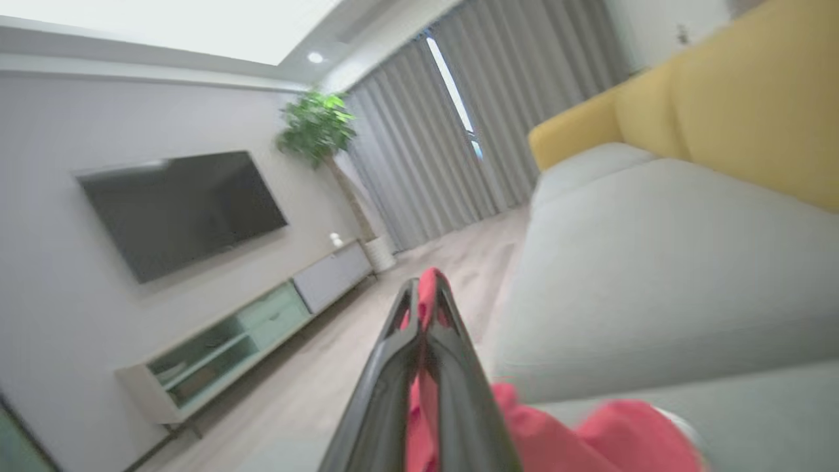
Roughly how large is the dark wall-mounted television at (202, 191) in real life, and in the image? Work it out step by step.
Physical span ≈ 115.5 cm
Opposite edges: (106, 230), (257, 170)
Apparent span = √((257 − 106)² + (230 − 170)²) = 162 px
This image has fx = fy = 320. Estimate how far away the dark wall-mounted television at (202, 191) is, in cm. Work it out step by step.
Distance = focal length × physical span / apparent span = 320 × 115.5 / 162 = 228.1 cm
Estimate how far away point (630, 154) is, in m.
1.499
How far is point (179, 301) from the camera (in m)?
2.046
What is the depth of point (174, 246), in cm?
204.3
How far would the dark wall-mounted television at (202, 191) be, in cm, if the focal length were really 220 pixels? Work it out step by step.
Distance = focal length × physical span / apparent span = 220 × 115.5 / 162 = 156.9 cm
